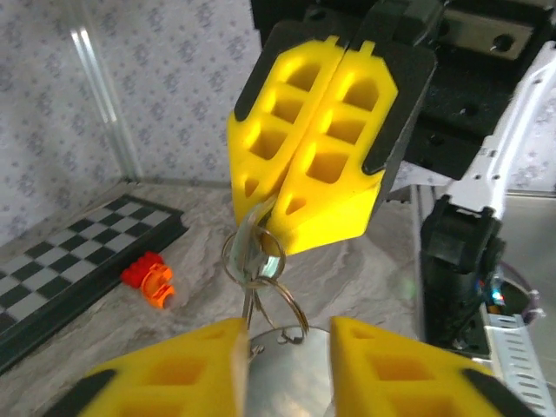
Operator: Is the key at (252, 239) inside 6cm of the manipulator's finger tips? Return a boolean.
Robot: true
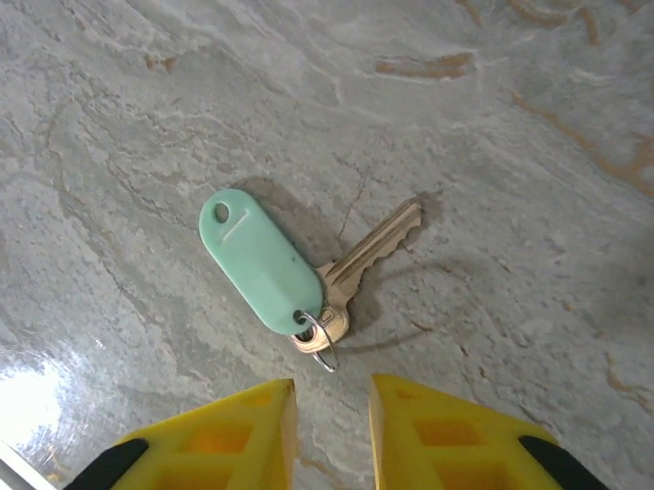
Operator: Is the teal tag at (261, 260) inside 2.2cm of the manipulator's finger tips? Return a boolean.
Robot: false
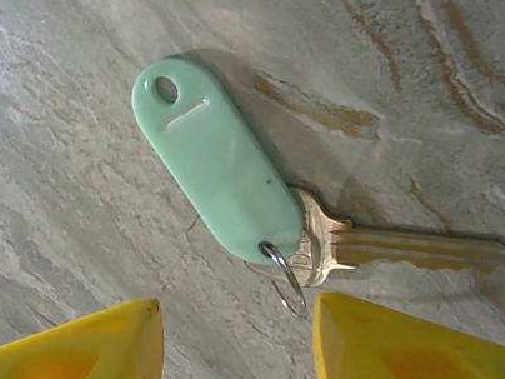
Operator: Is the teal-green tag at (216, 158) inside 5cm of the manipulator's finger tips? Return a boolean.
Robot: true
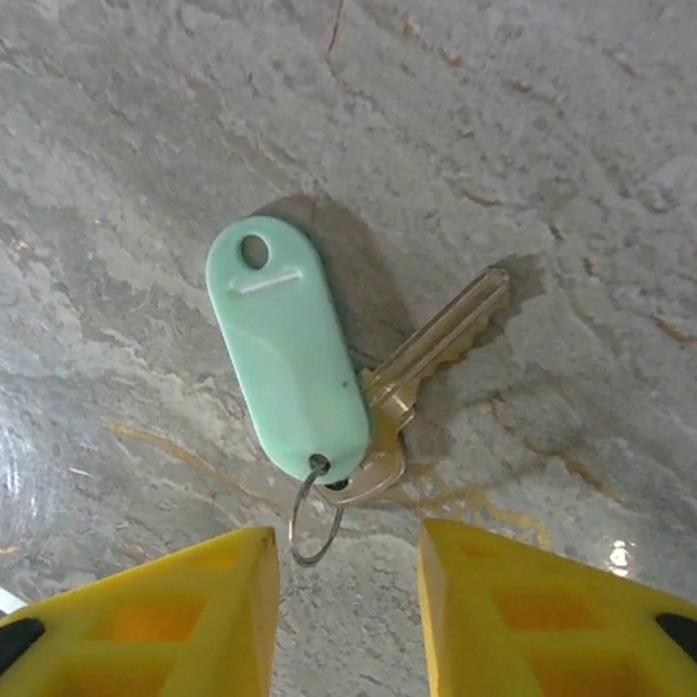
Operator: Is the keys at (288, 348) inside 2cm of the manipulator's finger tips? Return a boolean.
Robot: false
